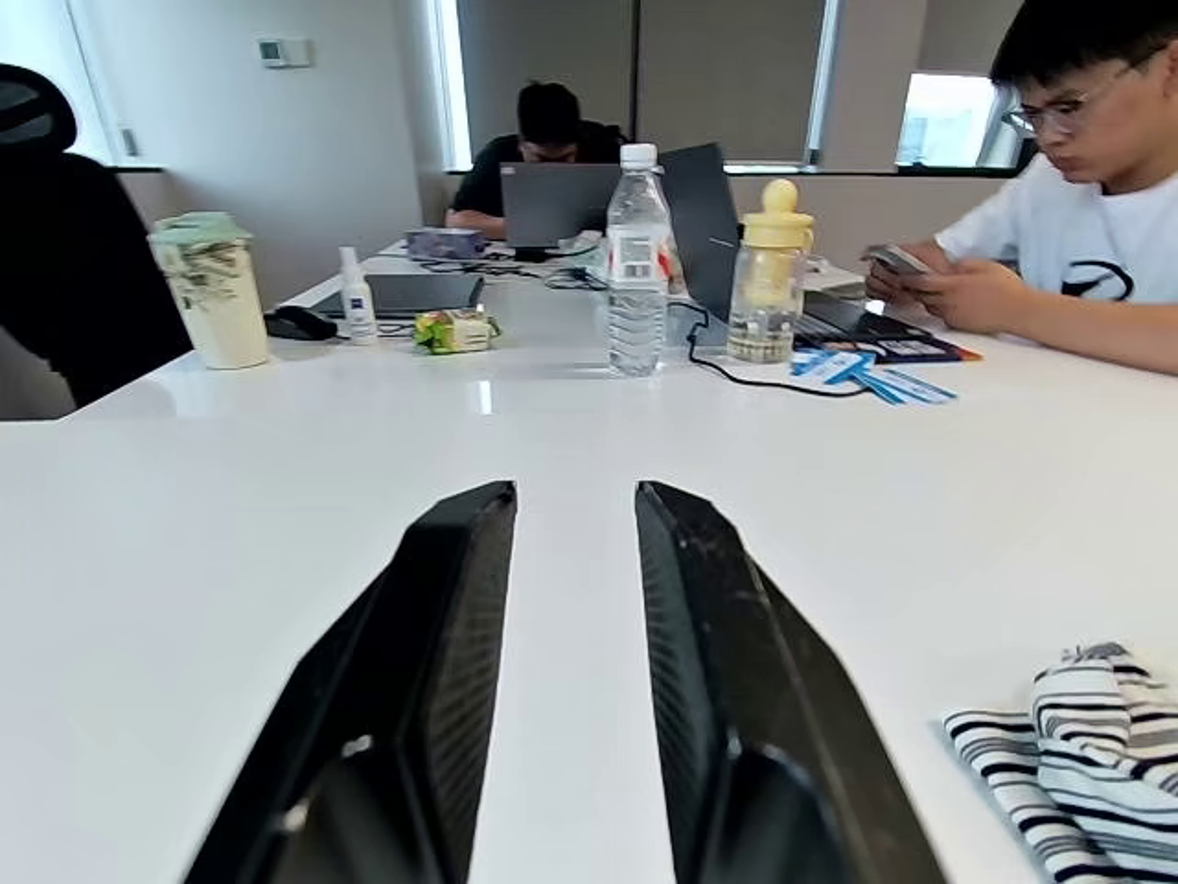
At full length, the cup measures close to 17 cm.
Taking depth into account, the cup at (216, 290) and the yellow-topped jar at (768, 279) are 60 cm apart.
Measured from the camera, the yellow-topped jar is 64 cm away.
Seen from the camera, the cup lies at a depth of 59 cm.
